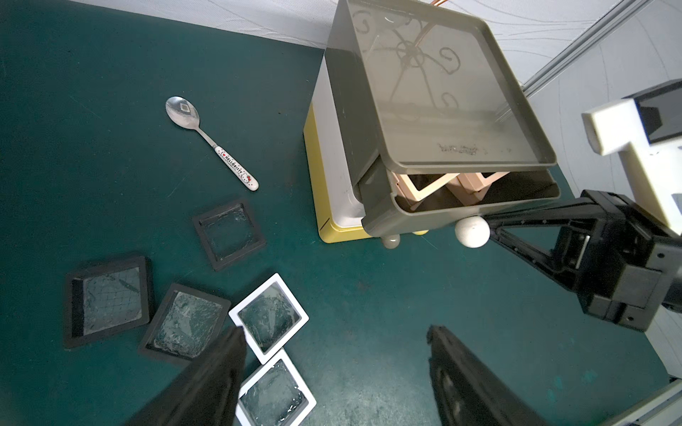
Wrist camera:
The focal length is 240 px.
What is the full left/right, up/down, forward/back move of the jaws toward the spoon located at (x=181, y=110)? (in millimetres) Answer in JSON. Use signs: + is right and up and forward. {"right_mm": -225, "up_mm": 49, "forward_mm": 303}
